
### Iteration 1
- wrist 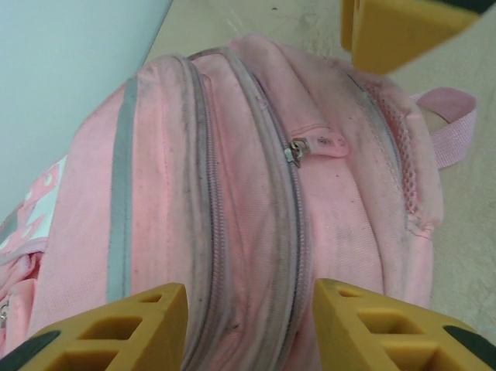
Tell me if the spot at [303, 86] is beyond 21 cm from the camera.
No
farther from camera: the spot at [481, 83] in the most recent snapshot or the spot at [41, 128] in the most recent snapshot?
The spot at [41, 128] in the most recent snapshot
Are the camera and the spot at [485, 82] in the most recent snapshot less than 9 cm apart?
No

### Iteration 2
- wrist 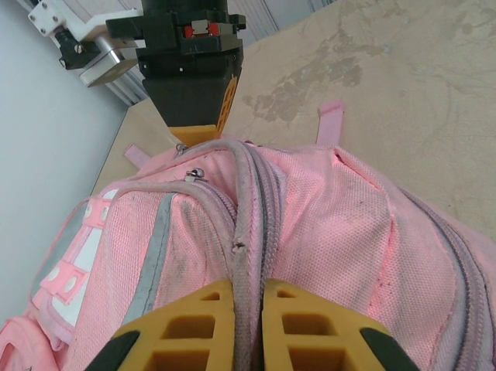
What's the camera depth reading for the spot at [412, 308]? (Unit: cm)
Roughly 10.3 cm
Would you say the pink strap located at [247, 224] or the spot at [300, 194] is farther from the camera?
The spot at [300, 194]
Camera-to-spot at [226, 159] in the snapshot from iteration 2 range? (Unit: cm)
Roughly 13.5 cm
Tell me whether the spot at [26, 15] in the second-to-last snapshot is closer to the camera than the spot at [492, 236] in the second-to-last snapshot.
No
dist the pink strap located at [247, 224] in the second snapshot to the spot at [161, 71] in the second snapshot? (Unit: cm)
Roughly 13.7 cm
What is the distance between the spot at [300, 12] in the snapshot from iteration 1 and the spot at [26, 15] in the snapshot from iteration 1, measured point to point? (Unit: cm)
Roughly 38.5 cm
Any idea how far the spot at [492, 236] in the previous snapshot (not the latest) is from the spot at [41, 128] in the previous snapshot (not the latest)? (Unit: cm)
Roughly 53.5 cm
